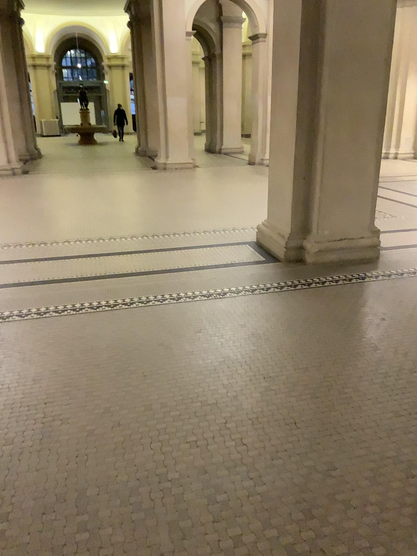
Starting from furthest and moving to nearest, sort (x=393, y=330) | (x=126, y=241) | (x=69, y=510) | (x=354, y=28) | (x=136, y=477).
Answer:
(x=126, y=241) > (x=354, y=28) > (x=393, y=330) > (x=136, y=477) > (x=69, y=510)

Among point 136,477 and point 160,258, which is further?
point 160,258

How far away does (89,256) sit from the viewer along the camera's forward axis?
4559mm

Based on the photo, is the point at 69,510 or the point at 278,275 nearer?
the point at 69,510

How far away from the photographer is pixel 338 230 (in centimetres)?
438

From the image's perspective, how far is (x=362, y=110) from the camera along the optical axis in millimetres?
4031

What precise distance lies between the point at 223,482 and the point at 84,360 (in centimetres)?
122

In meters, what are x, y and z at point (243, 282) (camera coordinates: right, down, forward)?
(0.30, 0.09, 3.88)

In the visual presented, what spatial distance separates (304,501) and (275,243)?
3.07 metres

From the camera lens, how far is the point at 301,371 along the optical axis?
2.54 m

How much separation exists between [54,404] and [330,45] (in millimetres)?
3473

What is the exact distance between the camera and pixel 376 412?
2.18m

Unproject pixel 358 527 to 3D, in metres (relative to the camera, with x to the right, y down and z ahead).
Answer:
(0.52, 0.88, 1.59)

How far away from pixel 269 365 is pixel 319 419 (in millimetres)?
521

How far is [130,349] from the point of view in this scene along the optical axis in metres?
2.80

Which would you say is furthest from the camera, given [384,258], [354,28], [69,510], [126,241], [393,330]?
[126,241]

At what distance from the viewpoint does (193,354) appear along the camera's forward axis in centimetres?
274

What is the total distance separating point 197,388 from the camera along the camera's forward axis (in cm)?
240

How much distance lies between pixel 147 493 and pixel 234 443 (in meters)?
0.44

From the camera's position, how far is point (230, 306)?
11.2 feet

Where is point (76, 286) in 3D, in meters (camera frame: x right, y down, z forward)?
(-1.09, 0.12, 3.82)

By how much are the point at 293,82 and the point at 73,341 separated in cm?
293

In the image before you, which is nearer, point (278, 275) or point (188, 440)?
point (188, 440)
